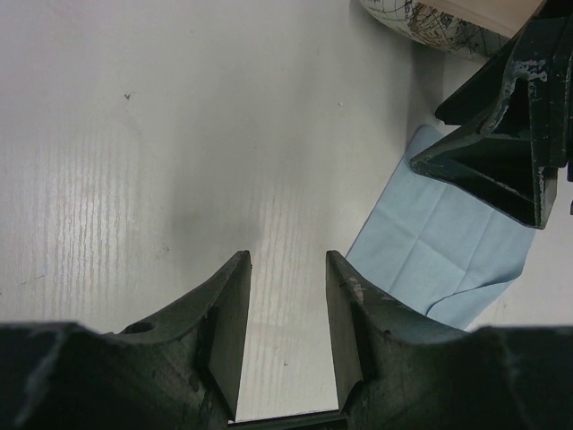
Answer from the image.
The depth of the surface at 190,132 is 7 in.
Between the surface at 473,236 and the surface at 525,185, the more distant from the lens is the surface at 473,236.
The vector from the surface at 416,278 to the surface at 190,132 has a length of 7 in.
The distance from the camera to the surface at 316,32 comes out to 8 in.
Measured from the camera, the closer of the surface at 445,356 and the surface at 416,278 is the surface at 445,356.
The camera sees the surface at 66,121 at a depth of 6 in.
